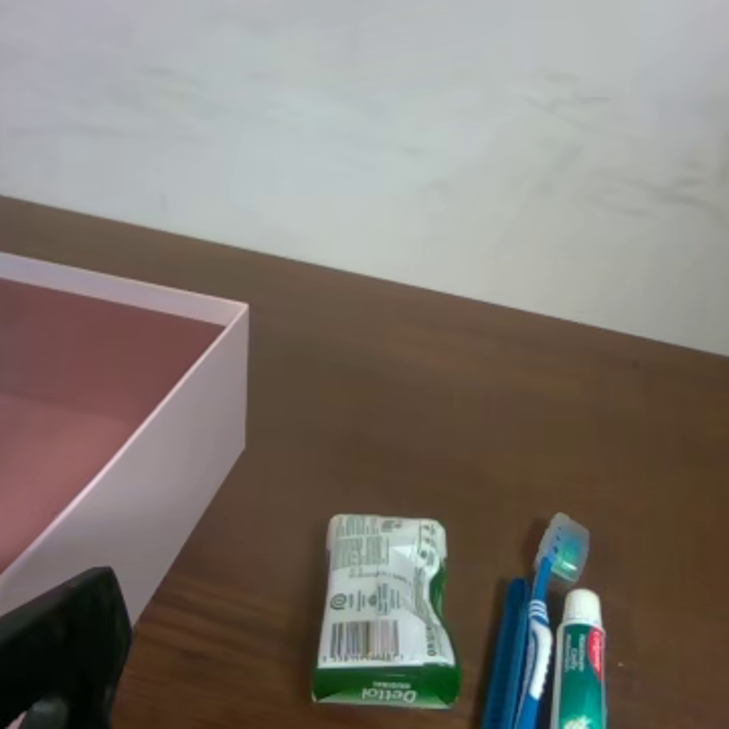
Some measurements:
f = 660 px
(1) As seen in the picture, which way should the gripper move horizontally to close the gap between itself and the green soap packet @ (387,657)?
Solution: left
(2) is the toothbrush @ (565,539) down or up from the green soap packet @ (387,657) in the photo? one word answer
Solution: up
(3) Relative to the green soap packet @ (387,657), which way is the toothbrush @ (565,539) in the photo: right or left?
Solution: right
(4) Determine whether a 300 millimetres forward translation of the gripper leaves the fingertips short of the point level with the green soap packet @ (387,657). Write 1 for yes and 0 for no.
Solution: 0
